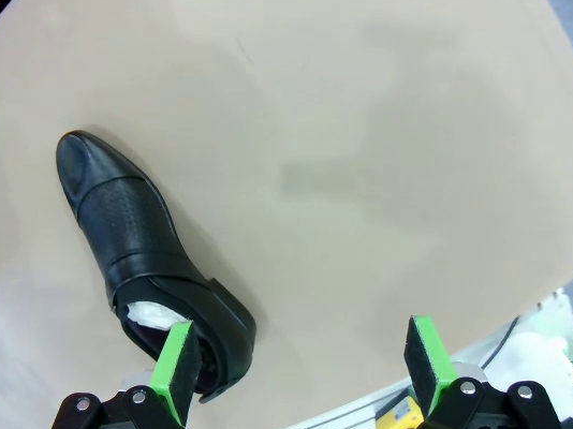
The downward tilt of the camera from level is 74 degrees.
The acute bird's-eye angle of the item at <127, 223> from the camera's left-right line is 54 degrees.
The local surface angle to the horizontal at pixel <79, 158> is 11 degrees.
